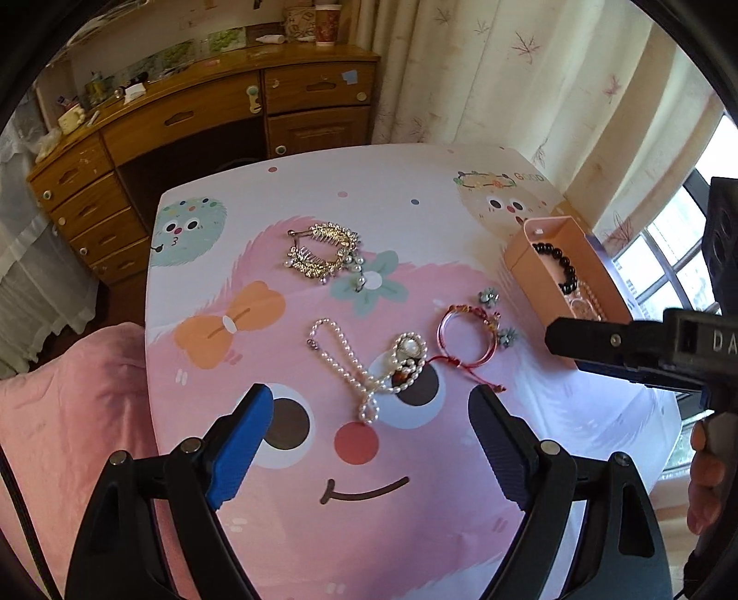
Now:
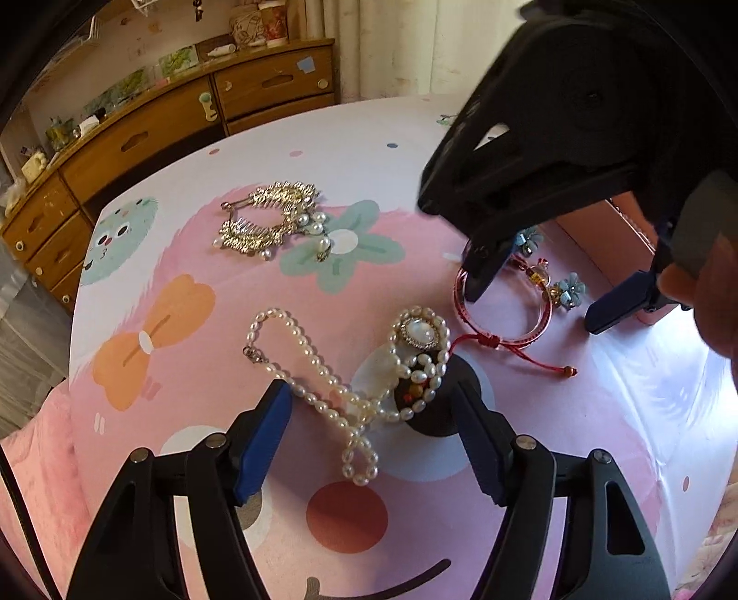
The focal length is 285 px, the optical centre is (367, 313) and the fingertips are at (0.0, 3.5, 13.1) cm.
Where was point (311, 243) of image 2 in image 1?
[352, 278]
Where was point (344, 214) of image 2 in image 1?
[375, 260]
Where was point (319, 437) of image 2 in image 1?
[348, 396]
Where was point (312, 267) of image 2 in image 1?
[351, 295]
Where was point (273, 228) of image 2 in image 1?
[329, 263]
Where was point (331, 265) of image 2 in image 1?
[364, 296]
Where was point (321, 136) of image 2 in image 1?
[362, 181]
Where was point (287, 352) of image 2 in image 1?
[333, 346]
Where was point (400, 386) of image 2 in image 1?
[395, 374]
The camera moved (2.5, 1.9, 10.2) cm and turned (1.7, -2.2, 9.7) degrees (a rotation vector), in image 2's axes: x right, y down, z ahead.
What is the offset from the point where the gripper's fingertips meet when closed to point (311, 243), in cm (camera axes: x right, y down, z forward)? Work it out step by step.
Same point in image 1: (352, 278)
Lens distortion: small
With the camera's turn undone = (352, 278) rotated by (-1.7, 2.2, -9.7) degrees = (358, 289)
Disparity in x = 358 - 311 = 47 px
Pixels from centre = 358 - 367 = -9 px
Depth = (focal length × move right - pixels from centre × move ahead) / disparity = (285 × 2.5 - (-9) × 10.2) / 47 = (712.5 - (-91.8)) / 47 = 804.3 / 47 = 17.1 cm
Right of the camera ≈ -3.5 cm
Down from the camera ≈ -4.3 cm
From the fingertips = (right, down, depth) - fingertips = (-3.5, -4.3, 17.1) - (0.0, 3.5, 13.1) = (-3.5, -7.8, 4.0) cm
Between the fingers? no
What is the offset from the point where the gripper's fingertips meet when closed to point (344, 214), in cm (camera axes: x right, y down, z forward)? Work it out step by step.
Same point in image 1: (375, 260)
Lens distortion: small
With the camera's turn undone = (375, 260) rotated by (-1.7, 2.2, -9.7) degrees = (378, 267)
Disparity in y = 267 - 214 = 53 px
Pixels from centre = 267 - 313 = -46 px
Depth = (focal length × move down - pixels from centre × move ahead) / disparity = (285 × 1.9 - (-46) × 10.2) / 53 = (541.5 - (-469.2)) / 53 = 1010.7 / 53 = 19.1 cm
Right of the camera ≈ -1.6 cm
Down from the camera ≈ -6.9 cm
From the fingertips = (right, down, depth) - fingertips = (-1.6, -6.9, 19.1) - (0.0, 3.5, 13.1) = (-1.6, -10.4, 6.0) cm
Between the fingers? no
